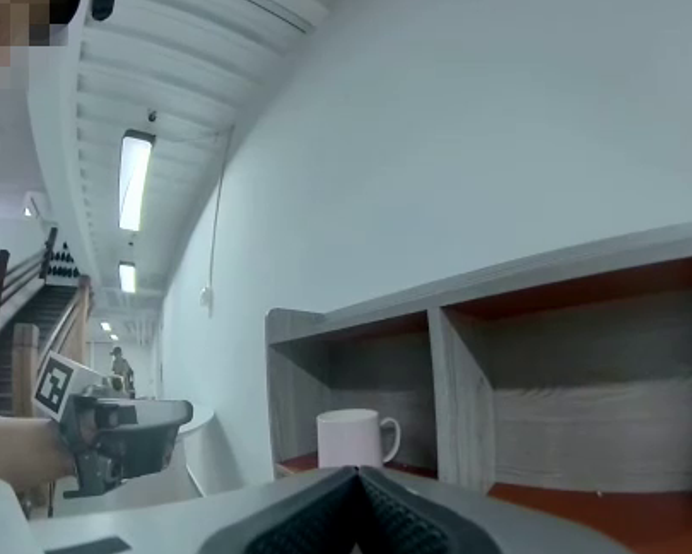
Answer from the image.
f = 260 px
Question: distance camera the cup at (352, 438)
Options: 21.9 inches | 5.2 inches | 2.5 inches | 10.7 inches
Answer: 10.7 inches

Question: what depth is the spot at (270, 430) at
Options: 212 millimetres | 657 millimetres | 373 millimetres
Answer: 373 millimetres

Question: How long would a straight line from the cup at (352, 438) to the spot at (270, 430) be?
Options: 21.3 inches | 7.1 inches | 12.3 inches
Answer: 7.1 inches

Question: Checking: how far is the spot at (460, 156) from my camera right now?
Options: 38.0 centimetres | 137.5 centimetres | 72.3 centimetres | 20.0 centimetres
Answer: 38.0 centimetres

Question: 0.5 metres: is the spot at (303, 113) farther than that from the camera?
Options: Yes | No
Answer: Yes

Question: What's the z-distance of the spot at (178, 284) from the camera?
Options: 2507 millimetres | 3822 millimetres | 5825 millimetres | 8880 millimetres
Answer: 2507 millimetres

